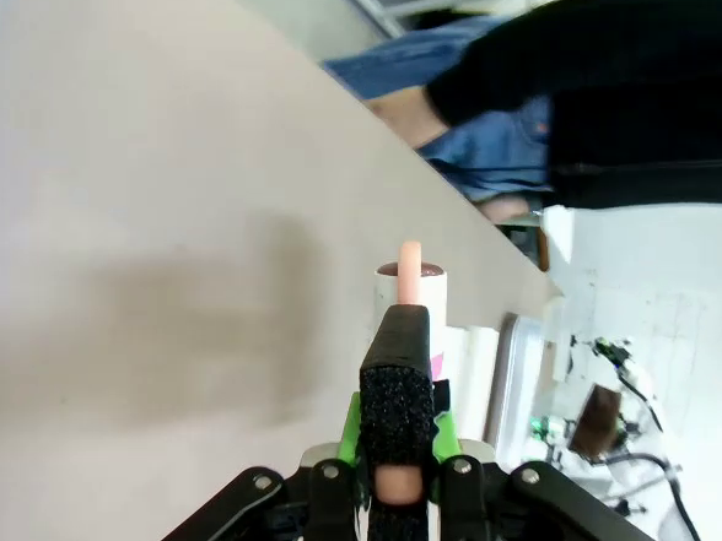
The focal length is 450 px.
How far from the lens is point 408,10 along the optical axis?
6.558 ft

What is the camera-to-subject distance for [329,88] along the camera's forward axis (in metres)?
0.301

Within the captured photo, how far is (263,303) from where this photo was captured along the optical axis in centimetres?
27.0

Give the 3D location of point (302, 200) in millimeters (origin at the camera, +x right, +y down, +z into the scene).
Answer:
(-39, -46, 291)

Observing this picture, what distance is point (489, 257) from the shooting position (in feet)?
2.116

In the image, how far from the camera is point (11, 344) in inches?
5.64

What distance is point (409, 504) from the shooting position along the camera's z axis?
105mm

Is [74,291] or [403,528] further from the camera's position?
[74,291]

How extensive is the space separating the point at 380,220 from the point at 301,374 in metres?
0.148

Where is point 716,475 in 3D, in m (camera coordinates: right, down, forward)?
(2.929, 1.686, 2.537)

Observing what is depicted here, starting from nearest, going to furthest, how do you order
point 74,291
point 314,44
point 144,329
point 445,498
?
1. point 445,498
2. point 74,291
3. point 144,329
4. point 314,44

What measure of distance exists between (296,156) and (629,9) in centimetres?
39.8

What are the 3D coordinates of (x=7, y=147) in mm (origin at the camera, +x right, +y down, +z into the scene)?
(-142, -50, 134)

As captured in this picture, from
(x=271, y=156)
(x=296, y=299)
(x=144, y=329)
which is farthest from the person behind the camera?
(x=296, y=299)

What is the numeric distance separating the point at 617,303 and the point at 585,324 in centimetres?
33.5

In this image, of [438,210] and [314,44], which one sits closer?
[438,210]

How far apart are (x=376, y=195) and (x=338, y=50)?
1628mm

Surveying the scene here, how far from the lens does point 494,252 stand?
0.667 m

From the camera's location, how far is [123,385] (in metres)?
0.191

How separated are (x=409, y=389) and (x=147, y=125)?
0.565 feet

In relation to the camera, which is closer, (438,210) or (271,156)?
(271,156)

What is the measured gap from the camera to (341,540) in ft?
0.258

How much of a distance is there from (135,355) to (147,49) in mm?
150
